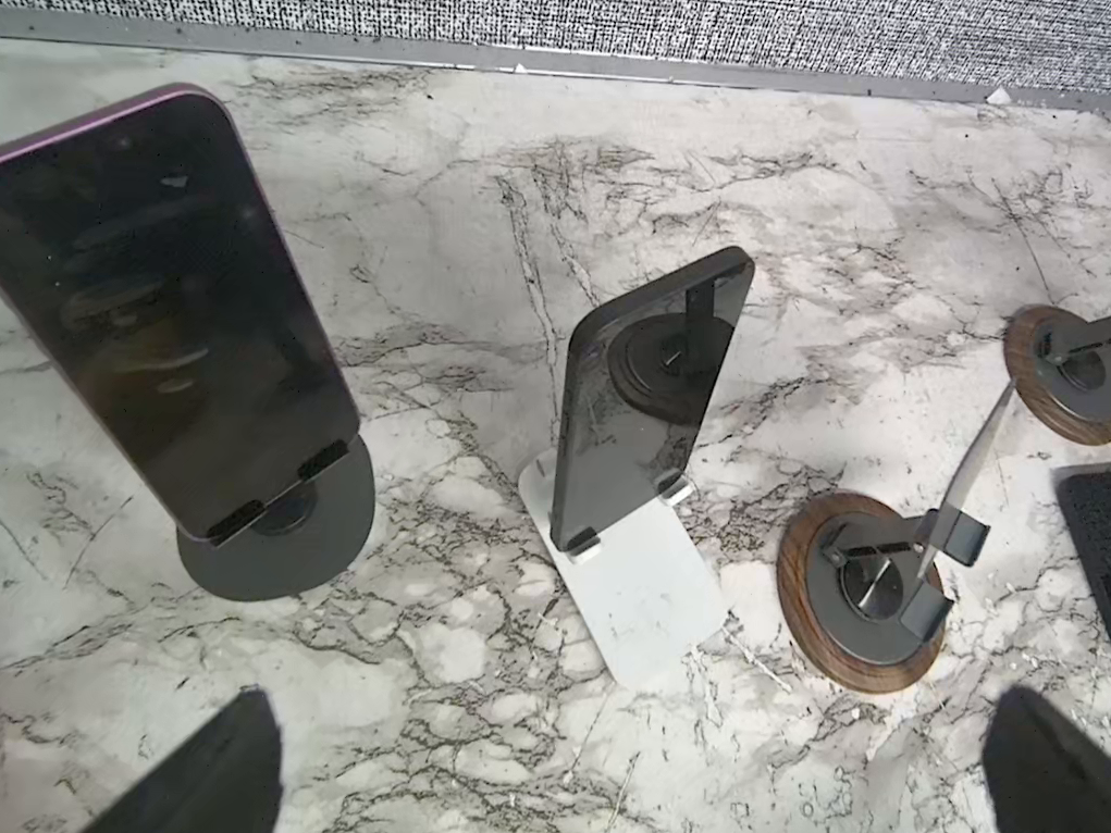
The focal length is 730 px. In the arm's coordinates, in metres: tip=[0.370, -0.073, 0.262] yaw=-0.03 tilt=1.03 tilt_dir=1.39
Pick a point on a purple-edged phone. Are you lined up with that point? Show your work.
Purple-edged phone: pixel (116, 224)
Spot straight below the gripper: (475, 775)
Error right in the picture ≈ -0.125 m
Error up in the picture ≈ 0.123 m
Picture right, in the arm's axes = (cos(yaw), sin(yaw)) = (cos(-0.03), sin(-0.03)) = (1.000, -0.030)
Picture up, in the arm's axes = (-sin(yaw), cos(yaw)) = (0.030, 1.000)
Move = error right × picture right + error up × picture up = -0.125 × (1.000, -0.030) + 0.123 × (0.030, 1.000) = (-0.121, 0.127) m
Goal = tip + move = (0.370, -0.073) + (-0.121, 0.127) = (0.249, 0.054) m
Distance to move = √((-0.121)² + 0.127²) = 0.175 m
Lined up (within 0.02 m)? 0.175 ≥ 0.02, so no
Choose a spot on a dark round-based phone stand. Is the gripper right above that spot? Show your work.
Dark round-based phone stand: pixel (306, 536)
Spot straight below the gripper: (475, 775)
Error right in the picture ≈ -0.085 m
Error up in the picture ≈ 0.088 m
Picture right, in the arm's axes = (cos(yaw), sin(yaw)) = (cos(-0.03), sin(-0.03)) = (1.000, -0.030)
Picture up, in the arm's axes = (-sin(yaw), cos(yaw)) = (0.030, 1.000)
Move = error right × picture right + error up × picture up = -0.085 × (1.000, -0.030) + 0.088 × (0.030, 1.000) = (-0.082, 0.091) m
Goal = tip + move = (0.370, -0.073) + (-0.082, 0.091) = (0.288, 0.018) m
Distance to move = √((-0.082)² + 0.091²) = 0.122 m
Lined up (within 0.02 m)? 0.122 ≥ 0.02, so no
